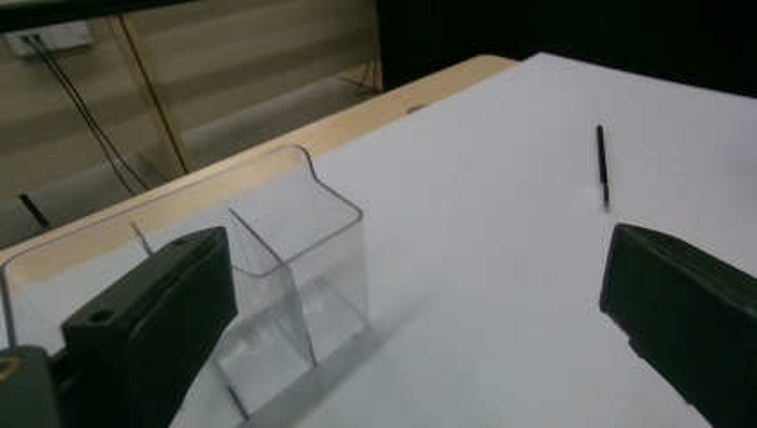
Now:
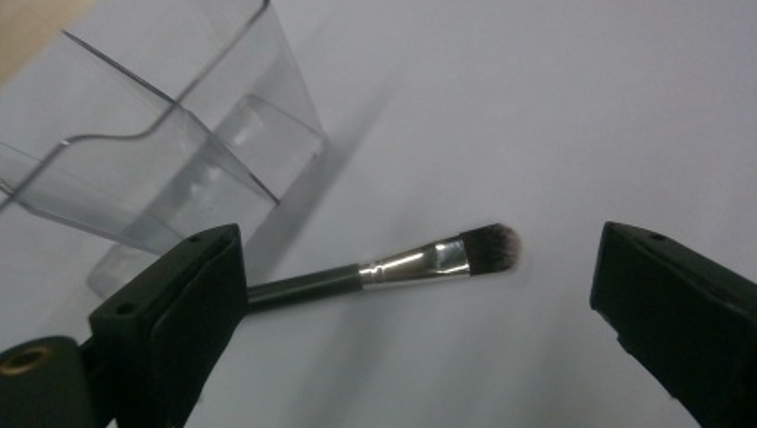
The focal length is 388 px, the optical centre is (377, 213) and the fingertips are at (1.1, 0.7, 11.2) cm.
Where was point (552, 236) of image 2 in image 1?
out of view
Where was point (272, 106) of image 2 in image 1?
[333, 289]
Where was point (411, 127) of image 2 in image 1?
[442, 329]
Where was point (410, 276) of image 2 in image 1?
out of view
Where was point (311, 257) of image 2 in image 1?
[329, 425]
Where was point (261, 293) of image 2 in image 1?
out of view
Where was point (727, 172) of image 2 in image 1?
out of view
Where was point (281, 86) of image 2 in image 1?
[345, 275]
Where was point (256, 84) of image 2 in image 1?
[327, 270]
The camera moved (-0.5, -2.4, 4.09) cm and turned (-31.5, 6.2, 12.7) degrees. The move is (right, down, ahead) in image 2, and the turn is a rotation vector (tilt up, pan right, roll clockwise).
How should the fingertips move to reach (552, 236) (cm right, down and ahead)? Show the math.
In image 1: out of view, so can't triangulate
Depth by eye ≈ 17.0 cm
Right of the camera = (x − centre x) × depth / focal length = (552 − 377) × 17.0 / 388 = 7.7 cm
Down from the camera = (y − centre y) × depth / focal length = (236 − 213) × 17.0 / 388 = 1.0 cm
Offset = (right, down, depth) − fingertips = (7.7, 1.0, 17.0) − (1.1, 0.7, 11.2) = (6.6, 0.3, 5.8) cm
Between the fingers? no
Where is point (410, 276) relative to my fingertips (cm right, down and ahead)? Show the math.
In image 1: out of view, so can't triangulate
Depth by eye ≈ 16.8 cm
Right of the camera = (x − centre x) × depth / focal length = (410 − 377) × 16.8 / 388 = 1.4 cm
Down from the camera = (y − centre y) × depth / focal length = (276 − 213) × 16.8 / 388 = 2.7 cm
Offset = (right, down, depth) − fingertips = (1.4, 2.7, 16.8) − (1.1, 0.7, 11.2) = (0.3, 2.0, 5.6) cm
Between the fingers? no
